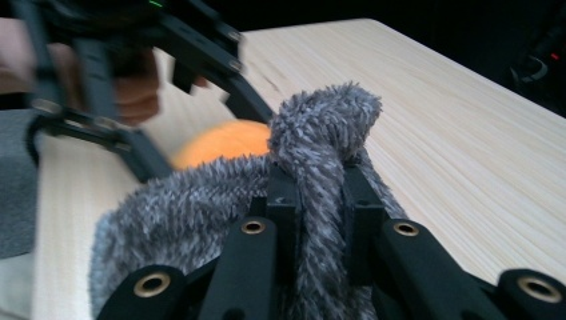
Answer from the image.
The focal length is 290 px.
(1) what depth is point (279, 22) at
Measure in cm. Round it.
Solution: About 73 cm.
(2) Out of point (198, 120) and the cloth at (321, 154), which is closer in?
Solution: The cloth at (321, 154).
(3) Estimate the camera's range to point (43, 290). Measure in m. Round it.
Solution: About 0.19 m.
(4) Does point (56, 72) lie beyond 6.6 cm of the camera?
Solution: Yes.
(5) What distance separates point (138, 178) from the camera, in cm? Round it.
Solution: About 13 cm.
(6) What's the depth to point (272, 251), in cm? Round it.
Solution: About 6 cm.
